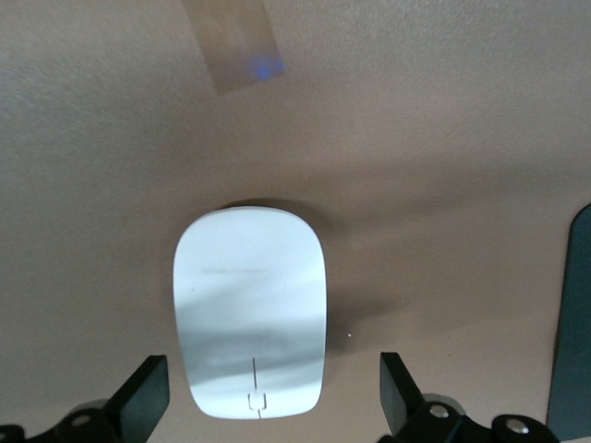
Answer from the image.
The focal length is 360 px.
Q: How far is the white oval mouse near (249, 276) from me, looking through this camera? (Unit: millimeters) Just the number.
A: 136
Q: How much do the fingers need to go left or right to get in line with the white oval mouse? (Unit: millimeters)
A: left by 8
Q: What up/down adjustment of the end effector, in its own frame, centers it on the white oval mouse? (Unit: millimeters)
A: up by 45
